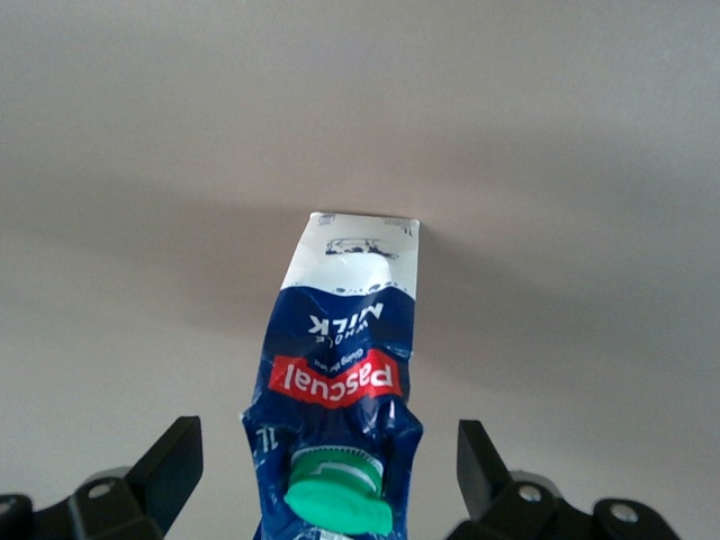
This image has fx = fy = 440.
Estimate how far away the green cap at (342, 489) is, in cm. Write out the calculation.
Physical size ≈ 2.9 cm
Endpoints: (288, 489), (381, 489)
Size in the image = 381 − 288 = 93 px
Depth = focal length × physical size / size in the image = 440 × 2.9 / 93 = 13.7 cm
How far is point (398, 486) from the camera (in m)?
0.14
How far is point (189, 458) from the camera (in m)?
0.14
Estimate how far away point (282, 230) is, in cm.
30.7
